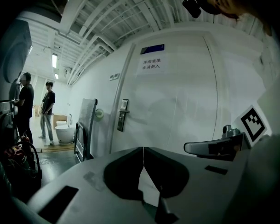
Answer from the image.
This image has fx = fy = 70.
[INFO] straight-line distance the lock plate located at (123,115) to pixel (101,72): 118.9 cm
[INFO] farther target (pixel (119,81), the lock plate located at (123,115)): Pixel (119,81)
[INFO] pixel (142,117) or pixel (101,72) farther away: Pixel (101,72)
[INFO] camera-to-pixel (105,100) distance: 95.4 cm
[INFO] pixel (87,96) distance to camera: 139.9 cm
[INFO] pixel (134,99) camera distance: 64.6 cm
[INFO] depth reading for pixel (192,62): 42.5 cm
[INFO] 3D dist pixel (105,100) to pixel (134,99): 55.9 cm
